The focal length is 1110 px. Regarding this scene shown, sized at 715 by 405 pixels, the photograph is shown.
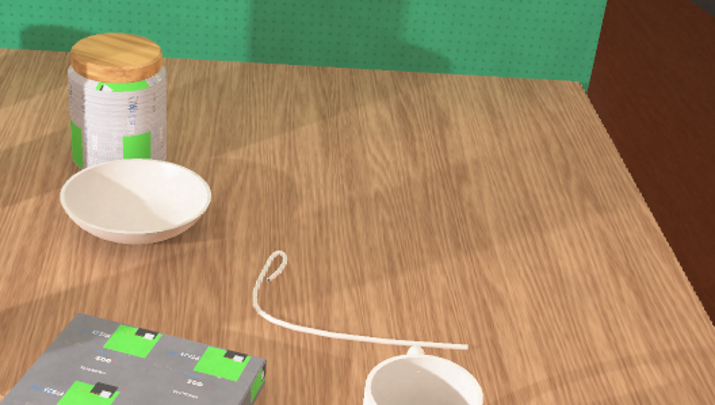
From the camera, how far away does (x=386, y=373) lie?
65.8 cm

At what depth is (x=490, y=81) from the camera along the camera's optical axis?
1225mm

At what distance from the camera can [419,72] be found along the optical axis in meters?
1.230

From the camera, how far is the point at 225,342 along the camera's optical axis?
0.788m

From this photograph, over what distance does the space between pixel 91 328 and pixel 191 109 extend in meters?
0.393

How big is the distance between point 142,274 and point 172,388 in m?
0.165

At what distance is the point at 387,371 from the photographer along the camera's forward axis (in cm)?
65.8

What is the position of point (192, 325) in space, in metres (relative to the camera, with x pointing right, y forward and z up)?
(-0.119, 0.801, -0.089)

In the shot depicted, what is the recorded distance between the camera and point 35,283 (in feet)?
2.718

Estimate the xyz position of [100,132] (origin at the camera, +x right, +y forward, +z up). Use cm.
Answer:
(-21.6, 94.0, 5.9)

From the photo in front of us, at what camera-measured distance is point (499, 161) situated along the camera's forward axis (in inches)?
41.87

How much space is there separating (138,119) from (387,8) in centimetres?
35.8

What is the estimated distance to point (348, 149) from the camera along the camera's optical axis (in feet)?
3.470

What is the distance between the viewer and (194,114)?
1.093 meters

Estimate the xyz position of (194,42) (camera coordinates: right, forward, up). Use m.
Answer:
(-0.175, 1.197, 0.171)
